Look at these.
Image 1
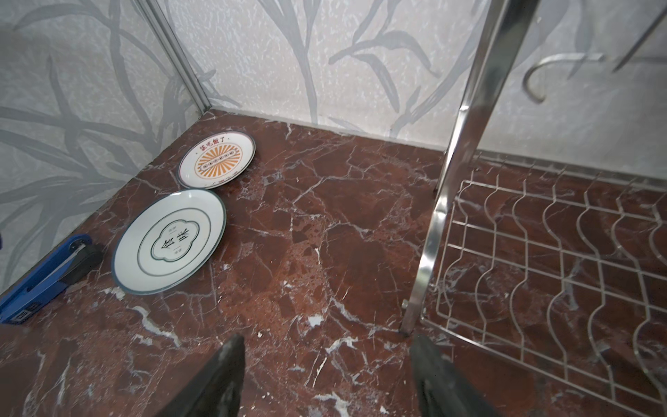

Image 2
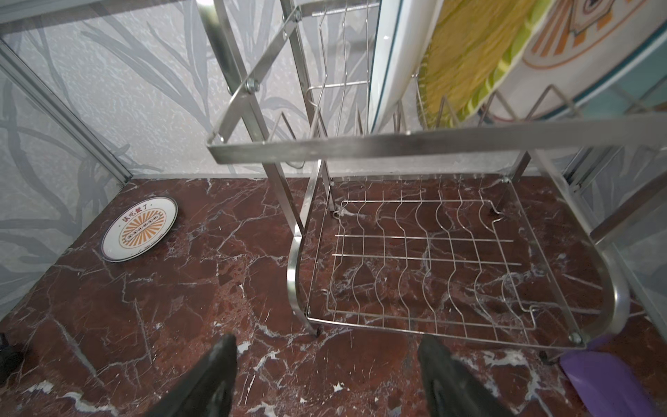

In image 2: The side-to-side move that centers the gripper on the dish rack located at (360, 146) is 2 cm right.
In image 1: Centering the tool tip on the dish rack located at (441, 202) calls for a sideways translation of 11 cm right.
